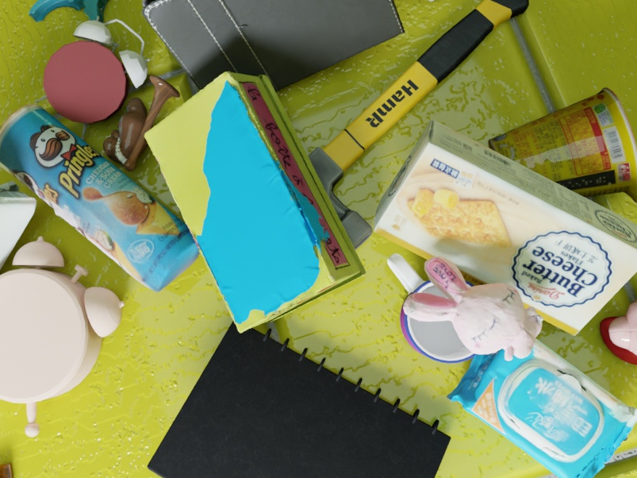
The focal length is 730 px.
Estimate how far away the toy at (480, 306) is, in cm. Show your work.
Edge pixels: (413, 292), (529, 354)
True size ≈ 11.0 cm
Apparent size = sqrt((529 - 413)^2 + (354 - 292)^2) = 132 px
Depth = focal length * true size / apparent size = 730 * 11.0 / 132 = 60.8 cm
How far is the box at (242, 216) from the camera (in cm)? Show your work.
Edge pixels: (202, 88), (309, 301)
True size ≈ 22.7 cm
Apparent size = sqrt((309 - 202)^2 + (301 - 88)^2) = 238 px
Depth = focal length * true size / apparent size = 730 * 22.7 / 238 = 69.6 cm
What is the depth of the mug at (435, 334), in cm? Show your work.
Edge pixels: (394, 253), (446, 363)
True size ≈ 11.2 cm
Apparent size = sqrt((446 - 394)^2 + (363 - 253)^2) = 122 px
Depth = focal length * true size / apparent size = 730 * 11.2 / 122 = 67.0 cm
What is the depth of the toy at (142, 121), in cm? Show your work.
Edge pixels: (165, 79), (113, 161)
True size ≈ 10.0 cm
Apparent size = sqrt((165 - 113)^2 + (161 - 79)^2) = 97 px
Depth = focal length * true size / apparent size = 730 * 10.0 / 97 = 75.3 cm
